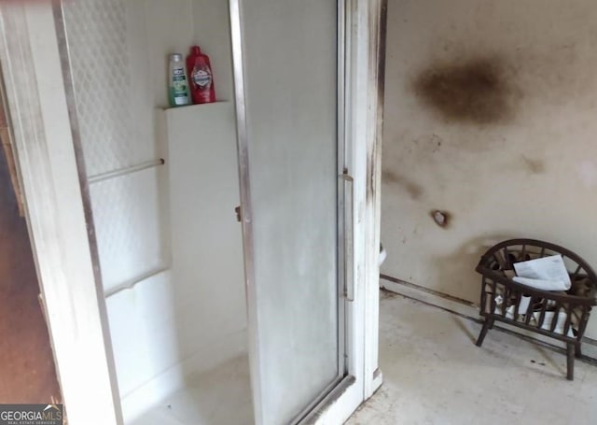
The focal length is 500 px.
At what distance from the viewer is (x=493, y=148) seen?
2312 millimetres

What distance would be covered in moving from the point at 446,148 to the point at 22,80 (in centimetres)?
203

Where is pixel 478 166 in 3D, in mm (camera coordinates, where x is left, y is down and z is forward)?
(-853, -216, 2383)

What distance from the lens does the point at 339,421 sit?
74.1 inches

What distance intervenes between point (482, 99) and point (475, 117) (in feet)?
0.29

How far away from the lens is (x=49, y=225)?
0.86 metres

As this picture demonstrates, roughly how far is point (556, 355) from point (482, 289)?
1.43ft

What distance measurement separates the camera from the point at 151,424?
193 cm

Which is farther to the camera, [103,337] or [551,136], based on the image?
[551,136]

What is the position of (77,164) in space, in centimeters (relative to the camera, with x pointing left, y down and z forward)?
(39, -8, 89)

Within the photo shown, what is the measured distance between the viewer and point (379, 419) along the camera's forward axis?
1947 mm

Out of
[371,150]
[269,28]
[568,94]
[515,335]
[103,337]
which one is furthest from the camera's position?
[515,335]

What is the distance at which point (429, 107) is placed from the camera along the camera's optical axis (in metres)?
2.45

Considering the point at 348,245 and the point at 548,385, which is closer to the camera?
the point at 348,245

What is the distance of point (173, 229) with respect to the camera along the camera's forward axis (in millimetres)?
2008

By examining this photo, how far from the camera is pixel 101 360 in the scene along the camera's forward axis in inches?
39.4

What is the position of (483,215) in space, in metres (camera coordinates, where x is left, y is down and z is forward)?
(-0.89, 0.01, 2.44)

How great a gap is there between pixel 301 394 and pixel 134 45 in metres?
1.34

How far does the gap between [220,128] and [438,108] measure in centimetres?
107

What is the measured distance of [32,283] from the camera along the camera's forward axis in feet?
2.85

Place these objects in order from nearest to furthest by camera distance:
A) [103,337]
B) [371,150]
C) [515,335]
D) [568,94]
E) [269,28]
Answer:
1. [103,337]
2. [269,28]
3. [371,150]
4. [568,94]
5. [515,335]

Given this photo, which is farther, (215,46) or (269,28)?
(215,46)

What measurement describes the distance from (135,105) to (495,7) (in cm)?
154
